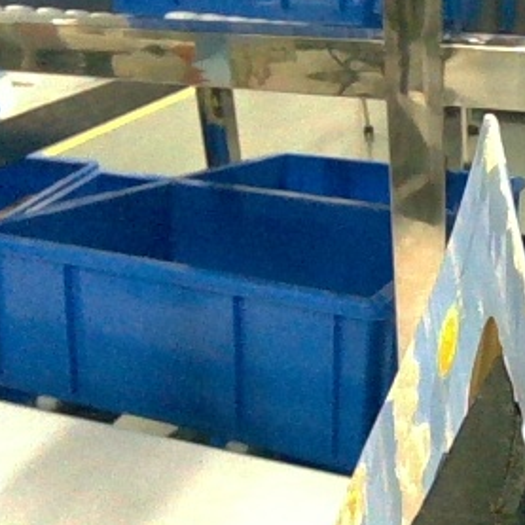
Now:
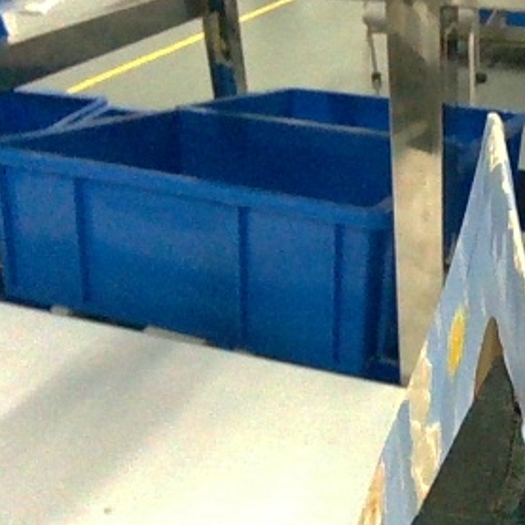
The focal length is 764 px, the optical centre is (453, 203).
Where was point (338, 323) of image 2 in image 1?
[336, 417]
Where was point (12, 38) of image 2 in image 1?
[2, 114]
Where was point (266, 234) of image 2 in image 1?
[261, 324]
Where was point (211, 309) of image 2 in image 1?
[204, 400]
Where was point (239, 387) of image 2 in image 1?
[234, 491]
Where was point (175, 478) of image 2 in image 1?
out of view
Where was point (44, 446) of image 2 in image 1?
out of view
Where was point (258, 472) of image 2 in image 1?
out of view
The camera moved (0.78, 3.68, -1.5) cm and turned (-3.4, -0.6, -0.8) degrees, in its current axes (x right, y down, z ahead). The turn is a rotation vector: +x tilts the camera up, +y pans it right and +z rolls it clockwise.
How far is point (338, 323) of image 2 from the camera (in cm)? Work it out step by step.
In image 1: (336, 417)
Lens distortion: small
With the camera's turn undone = (336, 417) rotated by (3.4, 0.6, 0.8) degrees = (343, 367)
Shift in y = 367 - 323 = 44 px
Pixels from centre = 367 - 203 = 164 px
Depth = (focal length · move down - pixels from centre · move ahead) / shift = (764 · 3.68 - 164 · (-1.5)) / 44 = (2811.52 - (-246)) / 44 = 3057.52 / 44 = 69.5 cm
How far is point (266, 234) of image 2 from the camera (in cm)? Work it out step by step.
In image 1: (261, 324)
Lens distortion: small
With the camera's turn undone = (261, 324) rotated by (3.4, 0.6, 0.8) degrees = (270, 275)
Shift in y = 275 - 234 = 41 px
Pixels from centre = 275 - 203 = 72 px
Depth = (focal length · move down - pixels from centre · move ahead) / shift = (764 · 3.68 - 72 · (-1.5)) / 41 = (2811.52 - (-108)) / 41 = 2919.52 / 41 = 71.2 cm
